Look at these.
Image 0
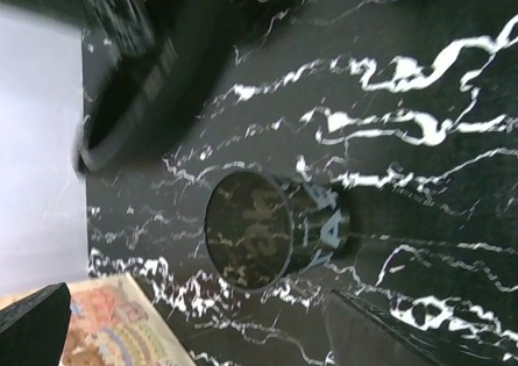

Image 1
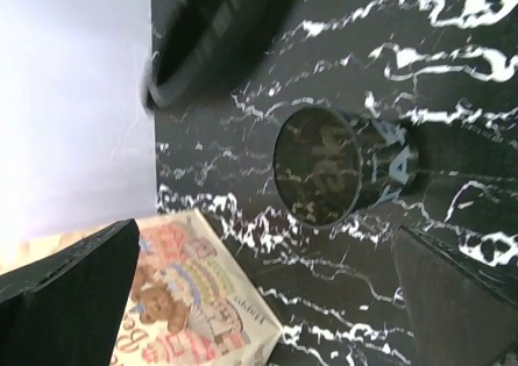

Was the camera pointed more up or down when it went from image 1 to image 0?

up

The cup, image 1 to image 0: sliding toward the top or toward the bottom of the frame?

toward the bottom

